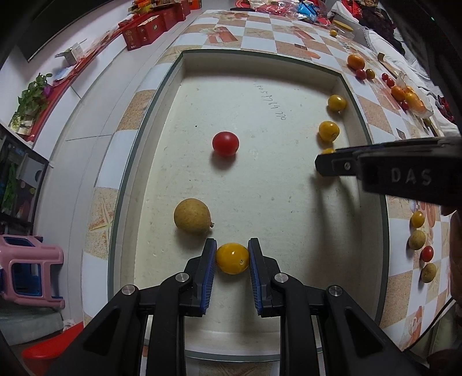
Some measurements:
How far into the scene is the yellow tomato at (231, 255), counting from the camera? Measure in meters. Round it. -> about 0.11 meters
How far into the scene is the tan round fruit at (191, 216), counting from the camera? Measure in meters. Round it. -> about 0.11 meters
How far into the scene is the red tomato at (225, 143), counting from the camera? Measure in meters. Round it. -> about 0.13 meters
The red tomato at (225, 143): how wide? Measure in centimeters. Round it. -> about 2 centimeters
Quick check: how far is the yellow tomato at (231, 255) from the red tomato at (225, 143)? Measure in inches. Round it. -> about 3 inches
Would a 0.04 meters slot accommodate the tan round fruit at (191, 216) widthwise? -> yes
